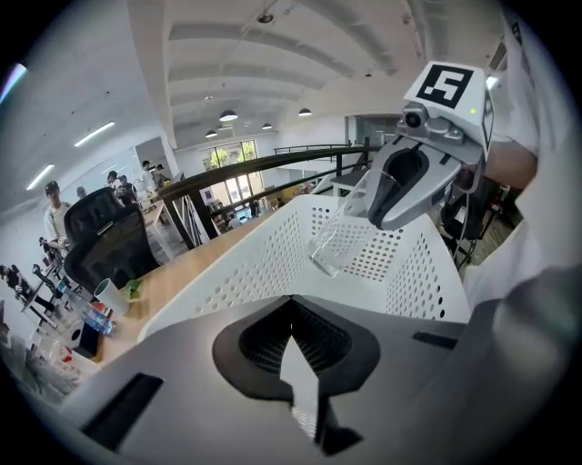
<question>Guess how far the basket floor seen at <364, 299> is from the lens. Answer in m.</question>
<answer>In this image, the depth of the basket floor seen at <364, 299> is roughly 0.281 metres.</answer>
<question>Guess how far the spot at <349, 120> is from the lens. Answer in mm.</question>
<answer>In this image, the depth of the spot at <349, 120> is roughly 4673 millimetres.</answer>
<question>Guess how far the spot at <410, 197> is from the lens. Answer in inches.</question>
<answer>Relative to the camera, the spot at <410, 197> sits at a depth of 3.9 inches.</answer>
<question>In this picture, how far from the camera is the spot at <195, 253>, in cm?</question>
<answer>Measured from the camera, the spot at <195, 253> is 50.8 centimetres away.</answer>
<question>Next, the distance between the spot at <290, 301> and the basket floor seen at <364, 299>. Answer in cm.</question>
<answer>The Euclidean distance from the spot at <290, 301> to the basket floor seen at <364, 299> measures 27.4 centimetres.</answer>
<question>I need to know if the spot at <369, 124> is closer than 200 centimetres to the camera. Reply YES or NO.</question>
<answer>NO.</answer>
